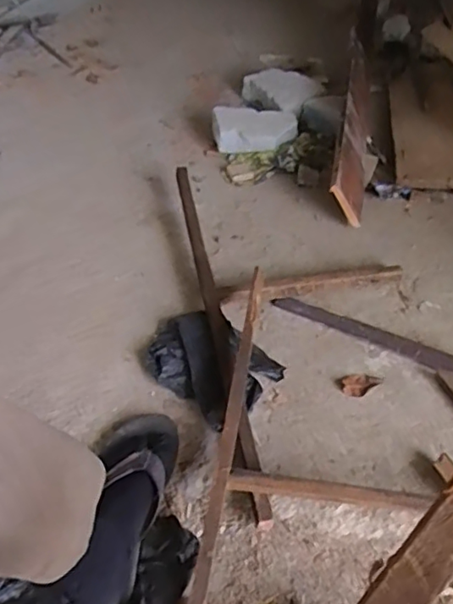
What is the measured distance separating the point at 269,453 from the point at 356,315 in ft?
1.07

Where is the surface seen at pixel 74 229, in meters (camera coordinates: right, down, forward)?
(-0.305, -0.147, 1.170)

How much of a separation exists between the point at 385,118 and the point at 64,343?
1078 millimetres

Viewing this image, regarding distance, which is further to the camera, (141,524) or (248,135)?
(248,135)

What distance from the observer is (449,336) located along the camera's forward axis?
999 mm

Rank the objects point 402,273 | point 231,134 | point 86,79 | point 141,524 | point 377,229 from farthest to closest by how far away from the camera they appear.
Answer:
point 86,79, point 231,134, point 377,229, point 402,273, point 141,524

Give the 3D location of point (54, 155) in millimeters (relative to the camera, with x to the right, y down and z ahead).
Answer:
(-395, -340, 1330)

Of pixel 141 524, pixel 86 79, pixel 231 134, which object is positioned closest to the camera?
pixel 141 524

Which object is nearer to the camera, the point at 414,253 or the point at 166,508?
the point at 166,508

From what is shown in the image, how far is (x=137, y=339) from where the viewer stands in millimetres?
995

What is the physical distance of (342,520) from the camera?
2.608 feet

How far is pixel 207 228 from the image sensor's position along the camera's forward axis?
1.20 metres

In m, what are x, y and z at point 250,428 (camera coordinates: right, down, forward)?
(0.036, 0.189, 0.863)

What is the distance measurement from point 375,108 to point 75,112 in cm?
80.3

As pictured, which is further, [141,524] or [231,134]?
[231,134]

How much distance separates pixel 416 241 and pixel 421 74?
2.496 ft

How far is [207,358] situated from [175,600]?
35.1 cm

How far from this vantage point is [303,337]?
100.3 centimetres

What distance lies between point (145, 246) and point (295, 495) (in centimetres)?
58.4

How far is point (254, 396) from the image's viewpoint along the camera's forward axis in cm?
91.3

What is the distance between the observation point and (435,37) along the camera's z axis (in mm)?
1702

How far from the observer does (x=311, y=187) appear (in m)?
1.29

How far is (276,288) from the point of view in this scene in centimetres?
103.7
